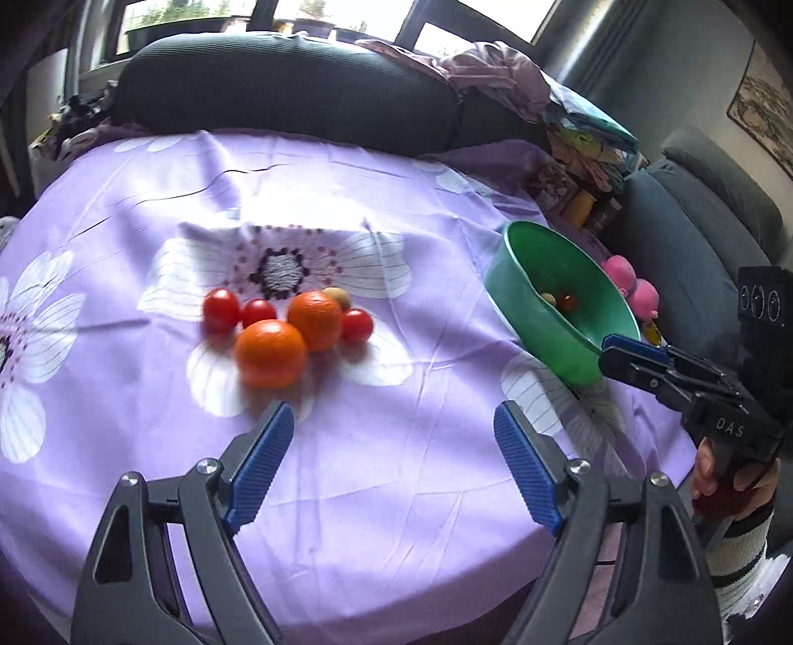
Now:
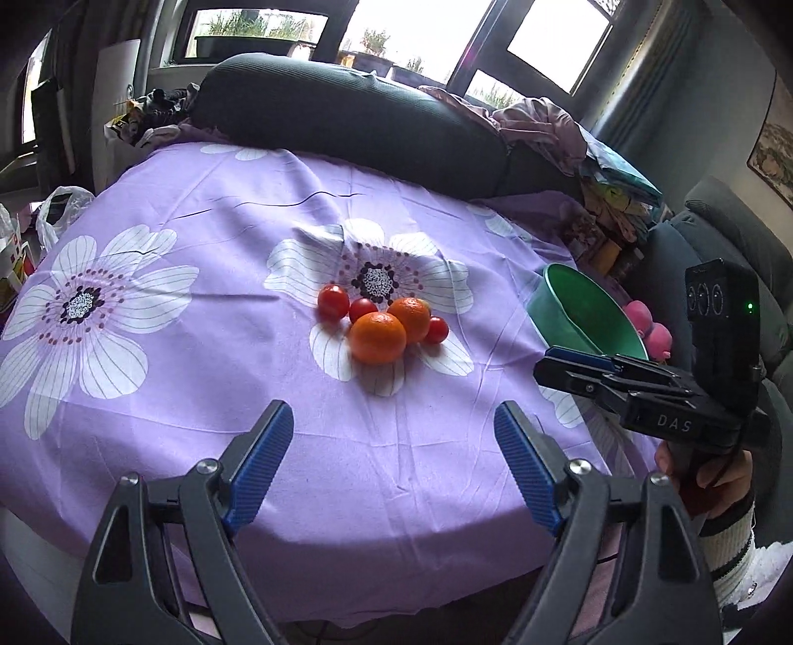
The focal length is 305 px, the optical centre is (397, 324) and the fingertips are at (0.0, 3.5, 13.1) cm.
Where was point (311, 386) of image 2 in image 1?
[184, 434]
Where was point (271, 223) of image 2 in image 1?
[161, 221]
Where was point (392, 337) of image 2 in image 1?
[280, 353]
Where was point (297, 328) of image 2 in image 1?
[170, 357]
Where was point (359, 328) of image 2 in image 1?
[241, 346]
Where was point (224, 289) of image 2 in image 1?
[104, 317]
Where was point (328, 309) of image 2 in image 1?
[213, 321]
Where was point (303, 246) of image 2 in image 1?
[191, 243]
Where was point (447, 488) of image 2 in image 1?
[364, 558]
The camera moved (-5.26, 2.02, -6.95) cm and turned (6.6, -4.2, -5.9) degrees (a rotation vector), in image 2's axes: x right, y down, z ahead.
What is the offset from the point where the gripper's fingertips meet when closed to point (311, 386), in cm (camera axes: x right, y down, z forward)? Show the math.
Match in image 1: (184, 434)
Lens distortion: too large to triangulate
Estimated depth: about 19.6 cm
Right of the camera: about -5.8 cm
Down from the camera: about 4.2 cm
Offset = (right, down, depth) - fingertips = (-5.8, 4.2, 19.6) - (0.0, 3.5, 13.1) = (-5.8, 0.7, 6.5) cm
Between the fingers? no
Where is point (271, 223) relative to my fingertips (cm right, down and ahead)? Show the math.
Match in image 1: (161, 221)
Lens distortion: too large to triangulate
Estimated depth: about 29.6 cm
Right of the camera: about -13.6 cm
Down from the camera: about -11.0 cm
Offset = (right, down, depth) - fingertips = (-13.6, -11.0, 29.6) - (0.0, 3.5, 13.1) = (-13.6, -14.5, 16.5) cm
Between the fingers? no
